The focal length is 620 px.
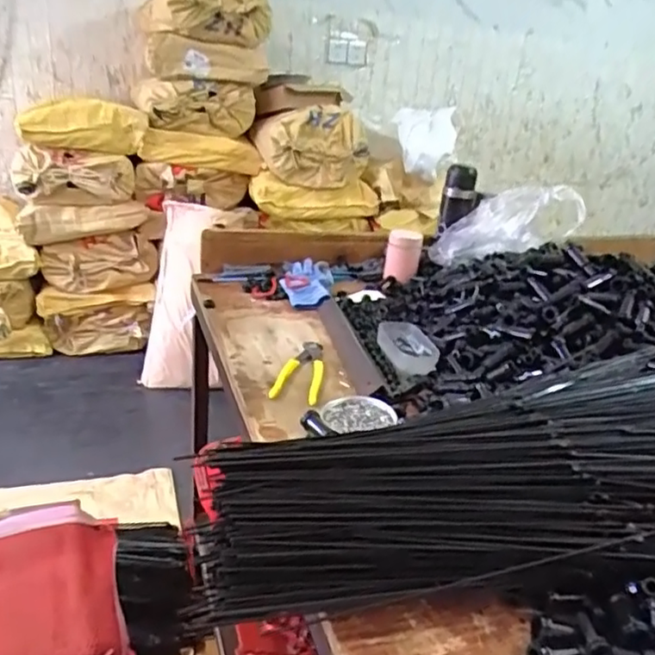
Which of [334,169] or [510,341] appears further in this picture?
[334,169]

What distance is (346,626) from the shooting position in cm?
48.5

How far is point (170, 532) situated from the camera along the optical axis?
4.779 ft

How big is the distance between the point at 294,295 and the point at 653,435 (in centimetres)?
64.3

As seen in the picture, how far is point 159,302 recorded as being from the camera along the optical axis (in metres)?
2.19

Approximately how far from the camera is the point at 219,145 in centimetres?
214.6

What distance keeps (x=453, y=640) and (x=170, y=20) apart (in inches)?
79.61

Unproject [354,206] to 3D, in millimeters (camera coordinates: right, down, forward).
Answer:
(94, -421, 2162)

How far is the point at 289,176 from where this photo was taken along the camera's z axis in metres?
2.08

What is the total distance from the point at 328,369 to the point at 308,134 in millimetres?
1365

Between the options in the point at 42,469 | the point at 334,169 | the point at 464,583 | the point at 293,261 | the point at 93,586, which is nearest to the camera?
the point at 464,583

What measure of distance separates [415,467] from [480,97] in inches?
94.04

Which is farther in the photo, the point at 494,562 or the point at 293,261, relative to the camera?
the point at 293,261

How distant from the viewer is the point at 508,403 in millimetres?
627

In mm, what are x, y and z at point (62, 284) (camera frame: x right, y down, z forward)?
(-930, -150, 2184)

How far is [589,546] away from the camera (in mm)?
496

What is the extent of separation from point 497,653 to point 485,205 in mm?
818

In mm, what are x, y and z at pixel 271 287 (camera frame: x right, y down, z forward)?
(-100, -71, 1102)

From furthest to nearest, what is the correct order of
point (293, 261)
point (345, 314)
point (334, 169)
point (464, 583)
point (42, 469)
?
point (334, 169)
point (42, 469)
point (293, 261)
point (345, 314)
point (464, 583)

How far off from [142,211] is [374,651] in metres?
1.93

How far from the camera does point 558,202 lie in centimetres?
105.0

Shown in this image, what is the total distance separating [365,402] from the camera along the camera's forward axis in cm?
77.5

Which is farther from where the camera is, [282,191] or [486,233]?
[282,191]
